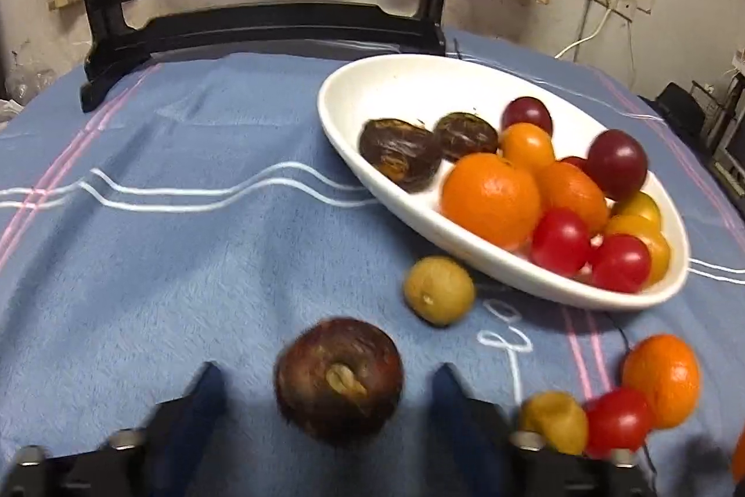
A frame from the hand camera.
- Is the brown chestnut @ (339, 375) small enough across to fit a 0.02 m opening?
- no
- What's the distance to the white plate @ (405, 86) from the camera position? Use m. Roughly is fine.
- 0.24 m, roughly.
